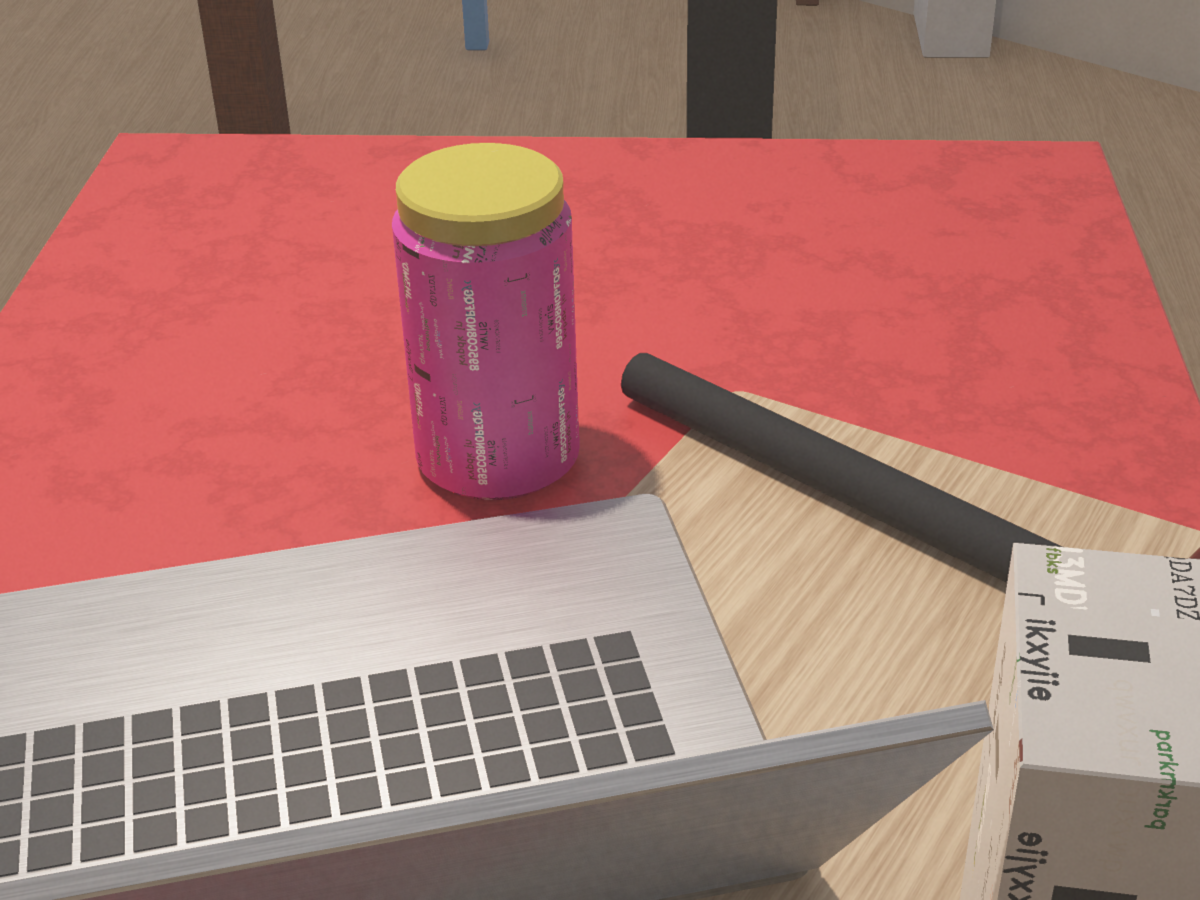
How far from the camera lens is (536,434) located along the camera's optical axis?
0.806 metres

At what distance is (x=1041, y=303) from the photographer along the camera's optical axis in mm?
965

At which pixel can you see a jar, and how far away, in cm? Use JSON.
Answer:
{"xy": [488, 318], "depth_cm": 76.3}

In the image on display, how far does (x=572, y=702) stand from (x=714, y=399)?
209 millimetres

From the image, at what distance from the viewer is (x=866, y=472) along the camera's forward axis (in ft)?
2.620

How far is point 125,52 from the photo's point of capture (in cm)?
368.9

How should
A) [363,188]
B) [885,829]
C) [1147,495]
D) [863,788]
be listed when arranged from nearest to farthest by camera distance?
1. [863,788]
2. [885,829]
3. [1147,495]
4. [363,188]

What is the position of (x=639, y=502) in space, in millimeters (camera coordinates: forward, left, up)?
(804, -18, -24)

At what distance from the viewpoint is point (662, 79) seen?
3517 mm

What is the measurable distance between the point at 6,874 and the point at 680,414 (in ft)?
1.261

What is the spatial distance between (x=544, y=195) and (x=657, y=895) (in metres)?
0.305

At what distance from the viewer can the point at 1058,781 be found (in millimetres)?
445

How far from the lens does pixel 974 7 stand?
3.505m

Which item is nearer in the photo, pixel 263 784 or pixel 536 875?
pixel 536 875

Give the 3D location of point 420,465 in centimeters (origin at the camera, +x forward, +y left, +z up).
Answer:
(83.7, 8.7, -0.7)

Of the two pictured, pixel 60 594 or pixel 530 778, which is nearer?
pixel 530 778

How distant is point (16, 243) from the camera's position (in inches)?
118.51

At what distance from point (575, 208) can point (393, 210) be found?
112mm
